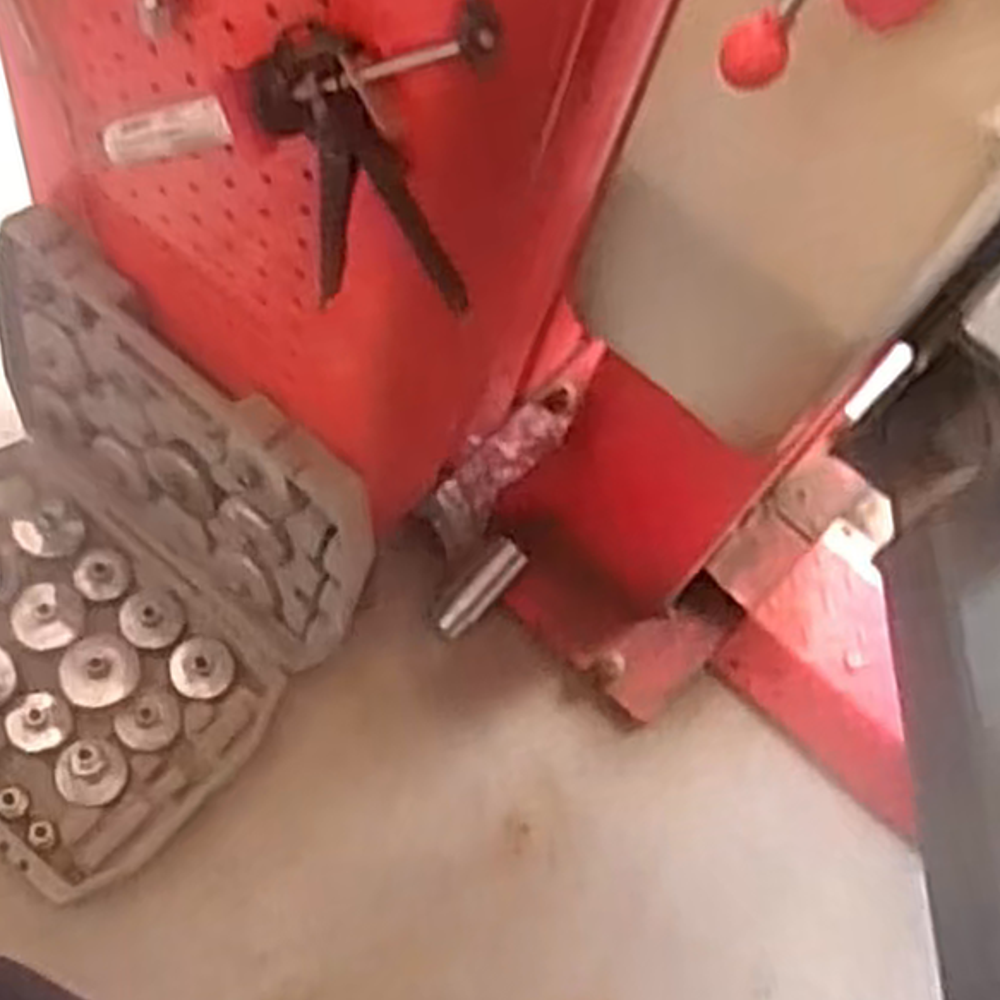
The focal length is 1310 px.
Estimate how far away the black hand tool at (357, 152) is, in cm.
81.8
